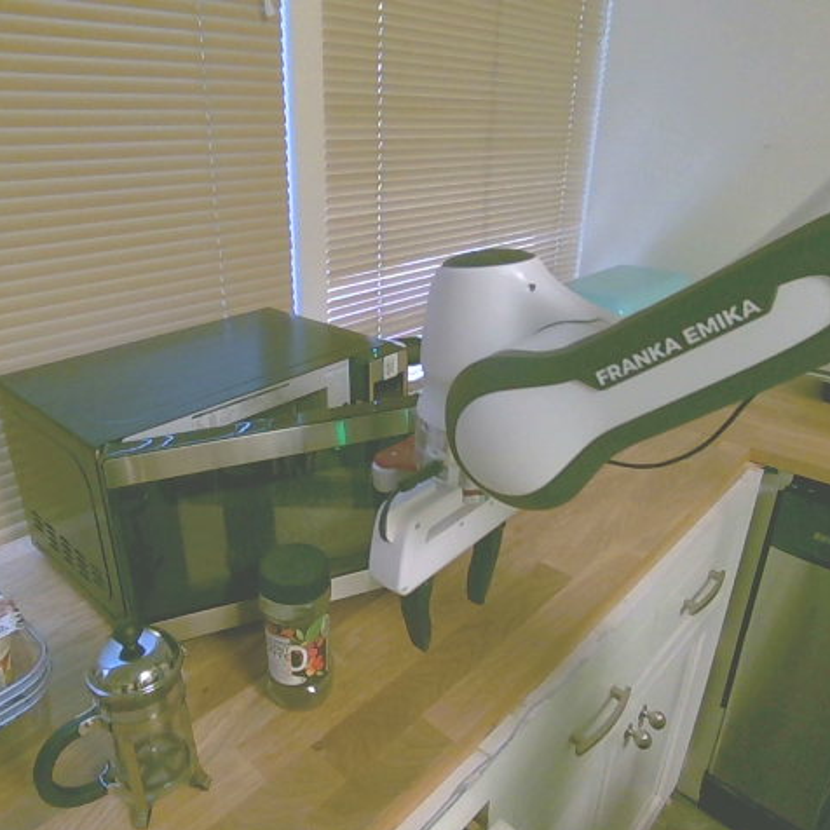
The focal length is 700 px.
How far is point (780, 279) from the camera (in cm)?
32.0
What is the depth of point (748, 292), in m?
0.327
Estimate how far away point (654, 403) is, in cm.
36.2
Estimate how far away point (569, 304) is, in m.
0.480
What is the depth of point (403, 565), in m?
0.536
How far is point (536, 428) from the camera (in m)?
0.392
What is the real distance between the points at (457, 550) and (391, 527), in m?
0.089
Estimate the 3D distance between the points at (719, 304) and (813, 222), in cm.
5.2
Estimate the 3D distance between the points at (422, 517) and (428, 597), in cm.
10.1
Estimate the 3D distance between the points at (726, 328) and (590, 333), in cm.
12.3
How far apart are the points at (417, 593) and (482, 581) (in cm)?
10.9
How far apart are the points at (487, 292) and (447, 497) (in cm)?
16.5
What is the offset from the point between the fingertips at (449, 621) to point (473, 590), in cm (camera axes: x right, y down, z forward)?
2.7, -2.5, 2.1
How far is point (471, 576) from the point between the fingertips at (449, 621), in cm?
4.9
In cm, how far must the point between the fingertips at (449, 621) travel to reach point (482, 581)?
5.0
